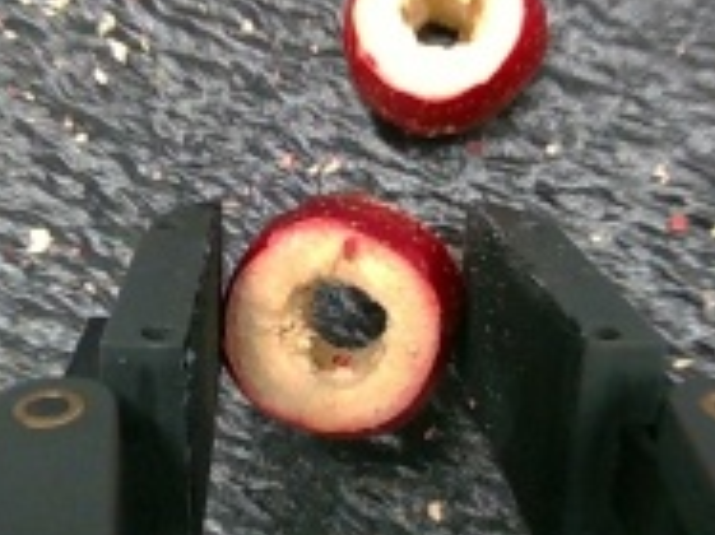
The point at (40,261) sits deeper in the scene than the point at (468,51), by 0.024 meters.
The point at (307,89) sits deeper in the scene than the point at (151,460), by 0.070 meters.
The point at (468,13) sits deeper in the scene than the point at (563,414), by 0.048 meters.
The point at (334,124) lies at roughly 0.142 meters from the camera.
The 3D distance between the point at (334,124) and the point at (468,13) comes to 0.030 meters.
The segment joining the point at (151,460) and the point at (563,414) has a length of 0.037 meters.
